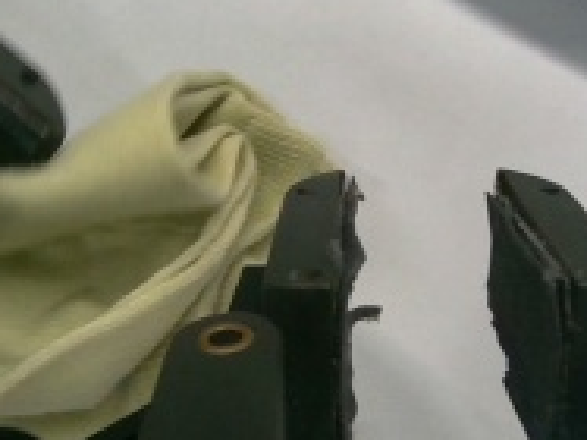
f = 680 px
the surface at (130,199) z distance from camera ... 4 in
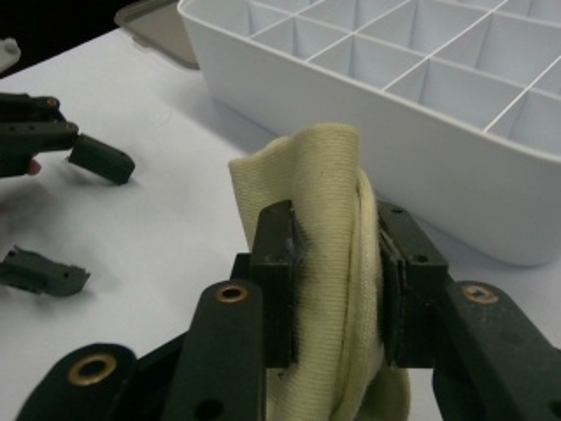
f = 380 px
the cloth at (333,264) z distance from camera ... 3 in
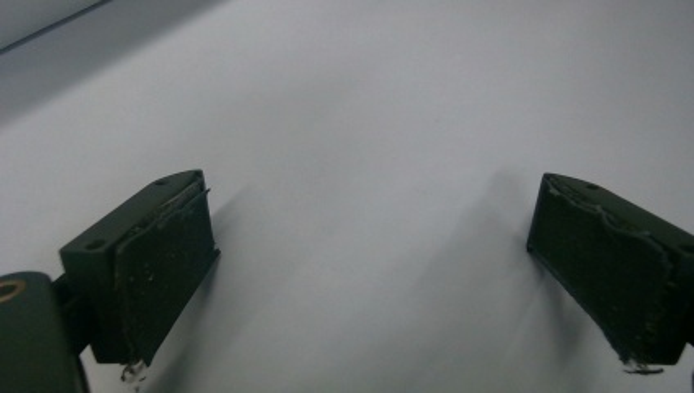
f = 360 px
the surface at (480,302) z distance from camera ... 4 in
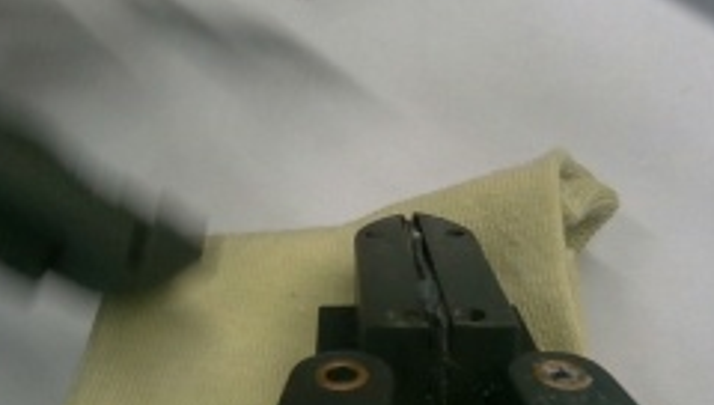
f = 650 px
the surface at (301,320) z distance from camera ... 4 in
